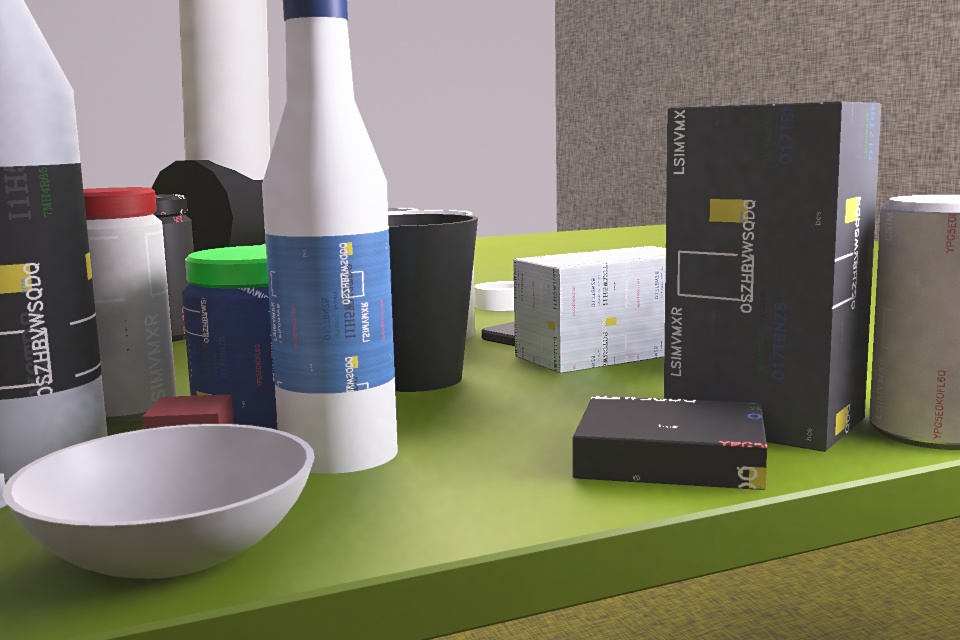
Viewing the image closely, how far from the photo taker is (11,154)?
1.485 feet

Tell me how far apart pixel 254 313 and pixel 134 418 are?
11.5cm

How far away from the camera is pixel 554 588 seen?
1.282 feet

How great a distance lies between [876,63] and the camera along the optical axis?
3.814 meters

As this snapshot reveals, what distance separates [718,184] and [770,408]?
11.7 cm

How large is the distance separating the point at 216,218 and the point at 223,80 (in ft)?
0.398

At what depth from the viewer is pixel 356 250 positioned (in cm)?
45.8

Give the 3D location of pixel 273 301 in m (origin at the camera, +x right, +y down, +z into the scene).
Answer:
(-0.099, -0.009, 0.471)

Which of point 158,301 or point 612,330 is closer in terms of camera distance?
point 158,301

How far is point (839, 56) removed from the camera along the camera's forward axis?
3967mm

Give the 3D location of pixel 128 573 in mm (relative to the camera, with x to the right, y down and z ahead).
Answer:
(-125, 90, 348)

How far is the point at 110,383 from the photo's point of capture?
21.84 inches

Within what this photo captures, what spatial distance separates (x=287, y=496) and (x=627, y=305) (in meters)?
0.362

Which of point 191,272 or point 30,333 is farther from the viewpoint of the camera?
point 191,272

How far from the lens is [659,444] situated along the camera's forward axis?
1.460 ft

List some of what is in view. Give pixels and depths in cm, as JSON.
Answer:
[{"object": "bowl", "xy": [159, 490], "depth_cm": 42.4}, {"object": "box", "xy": [590, 308], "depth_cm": 65.8}]

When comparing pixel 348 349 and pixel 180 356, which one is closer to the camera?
pixel 348 349

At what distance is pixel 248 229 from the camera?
87.4 centimetres
